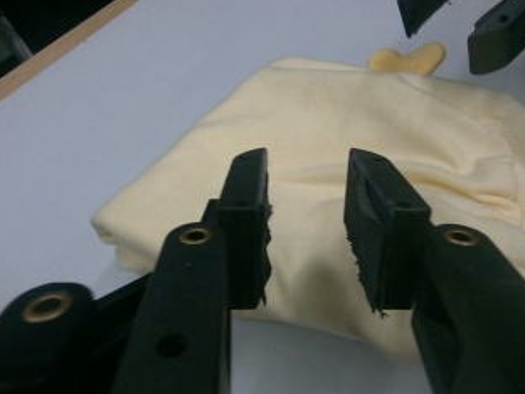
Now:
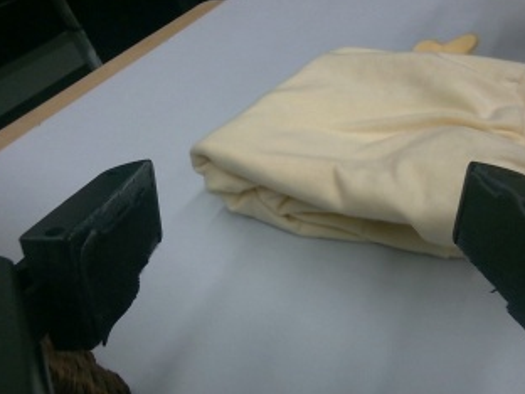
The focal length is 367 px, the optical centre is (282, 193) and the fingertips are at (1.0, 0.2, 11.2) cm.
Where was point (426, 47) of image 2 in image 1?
[385, 62]
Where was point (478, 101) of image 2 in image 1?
[455, 148]
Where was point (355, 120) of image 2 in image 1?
[304, 166]
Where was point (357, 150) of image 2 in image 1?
[307, 214]
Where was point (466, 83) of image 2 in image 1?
[439, 121]
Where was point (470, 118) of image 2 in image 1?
[447, 175]
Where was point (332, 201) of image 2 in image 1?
[274, 305]
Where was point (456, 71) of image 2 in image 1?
[425, 103]
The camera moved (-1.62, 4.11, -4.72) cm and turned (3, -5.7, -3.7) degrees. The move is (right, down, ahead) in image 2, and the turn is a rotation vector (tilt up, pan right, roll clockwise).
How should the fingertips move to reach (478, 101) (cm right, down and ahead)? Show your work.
In image 1: (455, 148)
Lens distortion: small
Corrected for the turn = (455, 148) rotated by (-3, 5.7, 3.7) degrees = (503, 178)
Disparity in y = 178 - 101 = 77 px
Pixels from centre = 178 - 193 = -15 px
Depth = (focal length * move down - pixels from centre * move ahead) / disparity = (367 * 4.11 - (-15) * (-4.72)) / 77 = (1508.37 - 70.8) / 77 = 1437.57 / 77 = 18.7 cm
Right of the camera = (x - centre x) * depth / focal length = (478 - 282) * 18.7 / 367 = 10.0 cm
Down from the camera = (y - centre y) * depth / focal length = (101 - 193) * 18.7 / 367 = -4.7 cm
Offset = (right, down, depth) - fingertips = (10.0, -4.7, 18.7) - (1.0, 0.2, 11.2) = (9.0, -4.9, 7.5) cm
Would the fingertips close on that exact spot? no
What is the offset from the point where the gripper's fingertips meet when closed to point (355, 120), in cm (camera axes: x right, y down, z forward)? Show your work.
In image 1: (304, 166)
Lens distortion: small
Corrected for the turn = (304, 166) rotated by (-3, 5.7, 3.7) degrees = (342, 188)
Disparity in y = 188 - 120 = 68 px
Pixels from centre = 188 - 193 = -5 px
Depth = (focal length * move down - pixels from centre * move ahead) / disparity = (367 * 4.11 - (-5) * (-4.72)) / 68 = (1508.37 - 23.6) / 68 = 1484.77 / 68 = 21.8 cm
Right of the camera = (x - centre x) * depth / focal length = (355 - 282) * 21.8 / 367 = 4.3 cm
Down from the camera = (y - centre y) * depth / focal length = (120 - 193) * 21.8 / 367 = -4.3 cm
Offset = (right, down, depth) - fingertips = (4.3, -4.3, 21.8) - (1.0, 0.2, 11.2) = (3.3, -4.5, 10.6) cm
Would the fingertips close on that exact spot? no
